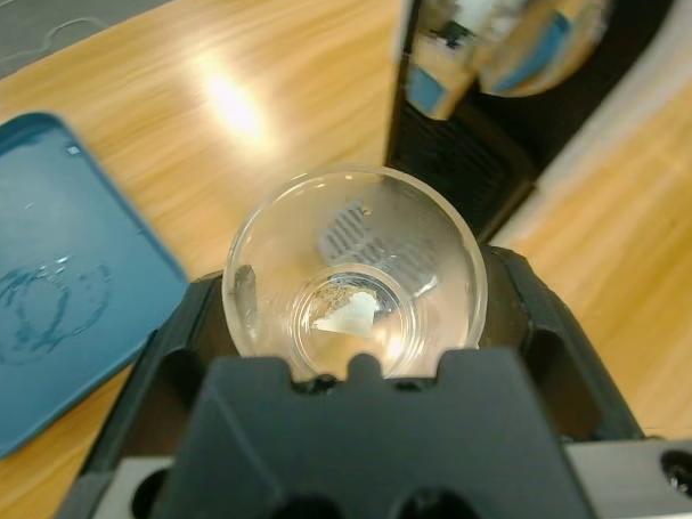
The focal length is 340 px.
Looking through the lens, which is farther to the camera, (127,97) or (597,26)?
(127,97)

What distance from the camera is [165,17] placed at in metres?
0.36

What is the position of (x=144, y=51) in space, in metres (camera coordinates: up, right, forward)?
(0.197, -0.192, 0.339)

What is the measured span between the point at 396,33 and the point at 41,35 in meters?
1.85

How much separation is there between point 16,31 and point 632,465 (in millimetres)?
2269

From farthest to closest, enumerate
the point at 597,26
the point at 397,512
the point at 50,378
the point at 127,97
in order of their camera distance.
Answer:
1. the point at 127,97
2. the point at 50,378
3. the point at 597,26
4. the point at 397,512

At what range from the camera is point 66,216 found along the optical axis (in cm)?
25.7

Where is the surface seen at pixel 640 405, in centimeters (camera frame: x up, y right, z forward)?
(-9.8, 19.8, 21.4)

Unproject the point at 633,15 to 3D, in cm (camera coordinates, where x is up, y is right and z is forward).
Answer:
(6.6, 7.7, 9.1)

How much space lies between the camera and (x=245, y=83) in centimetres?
32.6

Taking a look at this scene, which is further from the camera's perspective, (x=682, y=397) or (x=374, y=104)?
(x=374, y=104)

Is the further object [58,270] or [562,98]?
[58,270]

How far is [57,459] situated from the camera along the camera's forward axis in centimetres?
19.0

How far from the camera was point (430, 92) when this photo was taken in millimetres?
125

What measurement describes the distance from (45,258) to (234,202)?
136 millimetres

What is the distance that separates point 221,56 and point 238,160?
126 mm

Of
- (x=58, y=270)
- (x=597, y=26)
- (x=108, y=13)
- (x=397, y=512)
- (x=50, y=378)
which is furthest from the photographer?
(x=108, y=13)

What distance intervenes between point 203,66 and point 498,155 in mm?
302

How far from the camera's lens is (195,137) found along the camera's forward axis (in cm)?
29.7

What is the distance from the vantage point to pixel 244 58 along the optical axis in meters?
0.34

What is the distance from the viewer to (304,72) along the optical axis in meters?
0.34

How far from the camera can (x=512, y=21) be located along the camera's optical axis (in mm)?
101

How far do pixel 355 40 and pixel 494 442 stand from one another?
39.8 centimetres
